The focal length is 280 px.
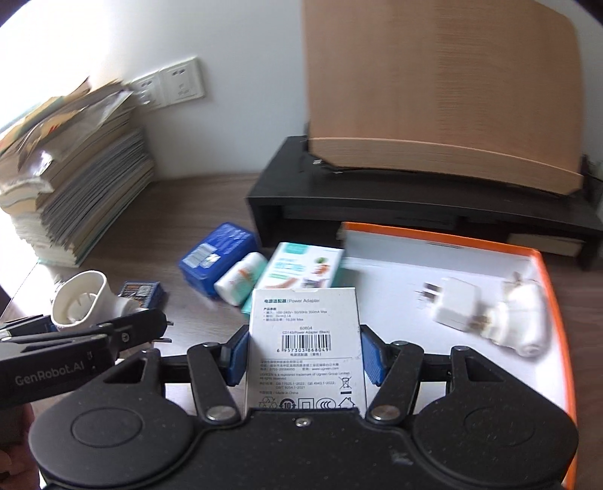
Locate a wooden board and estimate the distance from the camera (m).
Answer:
[444,87], 0.246 m

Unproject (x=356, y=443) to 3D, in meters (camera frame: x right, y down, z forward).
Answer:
(0.011, 0.036, 0.048)

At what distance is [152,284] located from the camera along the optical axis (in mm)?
308

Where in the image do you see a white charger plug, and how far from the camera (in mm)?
(454, 306), 227 mm

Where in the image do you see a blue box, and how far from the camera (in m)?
(216, 254), 0.313 m

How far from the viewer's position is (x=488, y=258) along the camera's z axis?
26.0 cm

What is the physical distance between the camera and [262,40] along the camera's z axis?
342 mm

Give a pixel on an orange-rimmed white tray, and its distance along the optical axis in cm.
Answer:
(542, 270), 21.4 cm

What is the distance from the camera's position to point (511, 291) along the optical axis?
0.216 m

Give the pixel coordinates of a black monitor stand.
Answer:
(414, 211)

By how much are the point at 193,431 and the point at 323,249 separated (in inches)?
10.07

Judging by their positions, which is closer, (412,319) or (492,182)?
(412,319)

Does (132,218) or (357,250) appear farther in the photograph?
(132,218)

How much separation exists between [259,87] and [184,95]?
0.152 meters

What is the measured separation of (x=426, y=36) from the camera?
21.7 cm

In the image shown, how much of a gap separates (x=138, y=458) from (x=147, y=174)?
0.650 m

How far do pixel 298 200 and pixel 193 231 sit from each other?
0.195 m

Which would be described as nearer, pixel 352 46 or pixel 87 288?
pixel 87 288

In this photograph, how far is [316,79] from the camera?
27.8cm

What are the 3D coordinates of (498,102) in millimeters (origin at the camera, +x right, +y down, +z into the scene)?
(232, -192, 232)

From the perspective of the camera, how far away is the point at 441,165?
0.283m

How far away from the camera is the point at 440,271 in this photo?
289mm

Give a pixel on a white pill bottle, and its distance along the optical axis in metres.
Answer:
[239, 279], 0.284 metres
